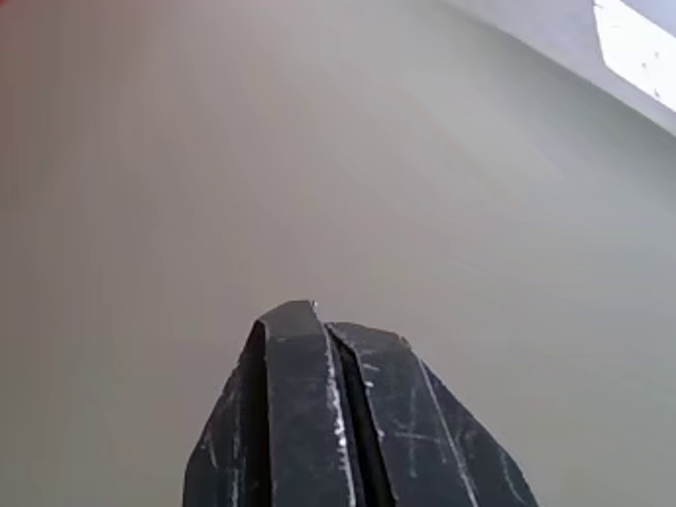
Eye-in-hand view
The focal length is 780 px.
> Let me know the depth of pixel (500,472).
~0.070 metres
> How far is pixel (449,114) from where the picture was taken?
~0.249 metres
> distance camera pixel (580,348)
~0.223 metres
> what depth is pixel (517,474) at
~0.071 metres
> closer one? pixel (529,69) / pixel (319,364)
pixel (319,364)
